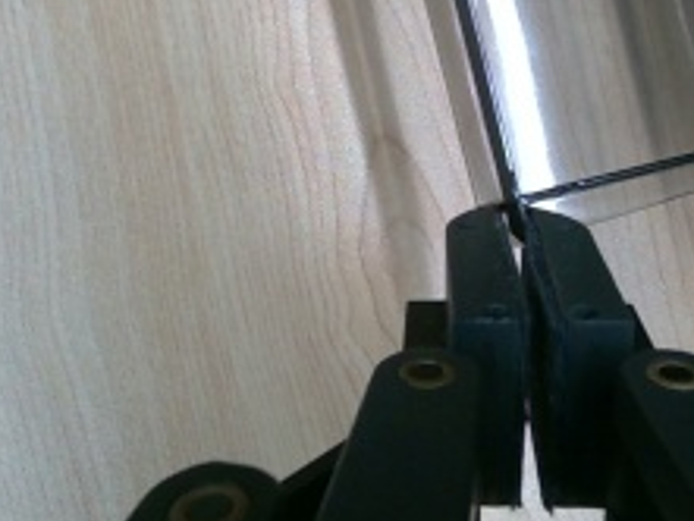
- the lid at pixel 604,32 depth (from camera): 6.2 in
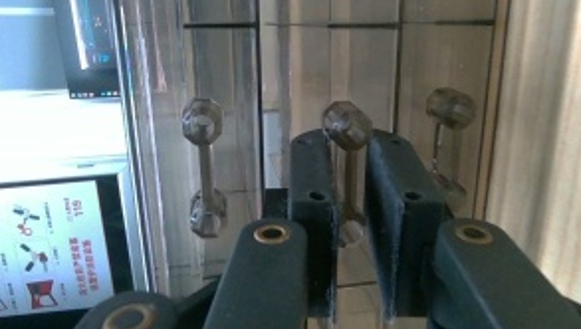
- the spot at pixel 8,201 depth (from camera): 52.0 in
